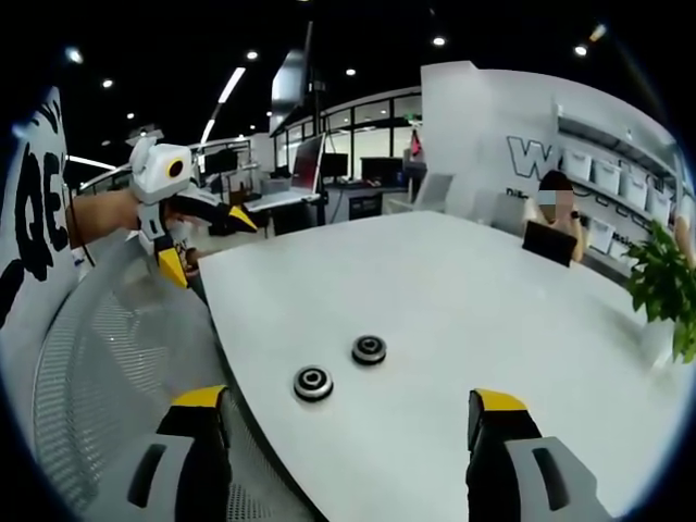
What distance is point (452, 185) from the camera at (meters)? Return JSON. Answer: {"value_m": 2.22}
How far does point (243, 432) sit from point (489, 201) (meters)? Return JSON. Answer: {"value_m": 2.59}
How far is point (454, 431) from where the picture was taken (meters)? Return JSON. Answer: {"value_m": 0.18}
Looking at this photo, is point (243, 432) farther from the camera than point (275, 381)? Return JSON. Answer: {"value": false}
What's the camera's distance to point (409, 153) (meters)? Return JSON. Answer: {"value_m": 2.25}
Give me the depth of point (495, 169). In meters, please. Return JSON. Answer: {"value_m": 1.84}
